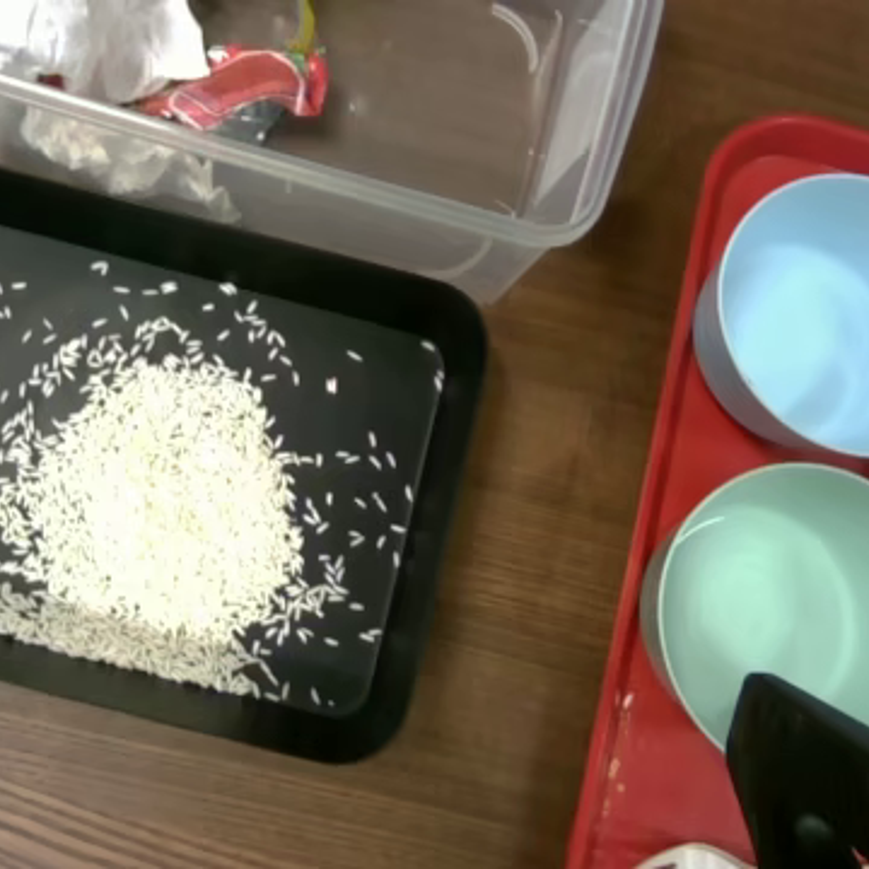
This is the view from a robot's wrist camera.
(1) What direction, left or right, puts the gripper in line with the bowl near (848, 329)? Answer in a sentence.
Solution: To bring the tool in line with the bowl near (848, 329), nudge it right.
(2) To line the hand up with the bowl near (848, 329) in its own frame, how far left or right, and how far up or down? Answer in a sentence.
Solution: The sideways and vertical offset from the gripper's axis to the bowl near (848, 329) is 22.7 cm right and 4.2 cm down.
